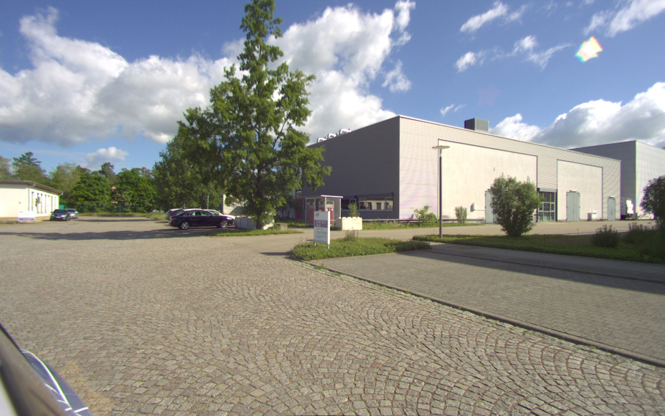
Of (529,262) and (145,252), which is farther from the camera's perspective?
(145,252)

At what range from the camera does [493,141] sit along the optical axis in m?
34.2

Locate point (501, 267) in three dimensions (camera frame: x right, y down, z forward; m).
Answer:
(4.03, 1.36, 8.01)

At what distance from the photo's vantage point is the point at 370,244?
11.3m

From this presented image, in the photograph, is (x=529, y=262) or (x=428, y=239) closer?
(x=529, y=262)

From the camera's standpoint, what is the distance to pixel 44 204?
4644 centimetres

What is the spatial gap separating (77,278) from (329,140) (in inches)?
1221

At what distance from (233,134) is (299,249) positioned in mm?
10248

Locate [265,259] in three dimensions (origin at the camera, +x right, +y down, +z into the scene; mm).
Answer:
(-1731, 1430, 9591)

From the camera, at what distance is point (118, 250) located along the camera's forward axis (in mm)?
12148

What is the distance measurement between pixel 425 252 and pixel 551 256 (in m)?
3.36

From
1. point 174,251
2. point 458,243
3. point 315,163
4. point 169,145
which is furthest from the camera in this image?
point 169,145

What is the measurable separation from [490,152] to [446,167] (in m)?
6.81

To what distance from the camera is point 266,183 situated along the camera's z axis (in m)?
20.4

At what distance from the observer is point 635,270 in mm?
7204

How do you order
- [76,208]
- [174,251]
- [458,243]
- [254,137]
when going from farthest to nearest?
[76,208] > [254,137] > [458,243] > [174,251]

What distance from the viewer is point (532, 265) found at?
8.24m

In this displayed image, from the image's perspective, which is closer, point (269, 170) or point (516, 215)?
point (516, 215)

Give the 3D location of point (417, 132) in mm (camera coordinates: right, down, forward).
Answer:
(7482, -6021, 28714)

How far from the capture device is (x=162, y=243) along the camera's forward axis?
47.7 ft

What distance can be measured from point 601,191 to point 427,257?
2006 inches

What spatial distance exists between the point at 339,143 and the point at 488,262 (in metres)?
27.2

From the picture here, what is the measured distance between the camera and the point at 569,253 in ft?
32.5
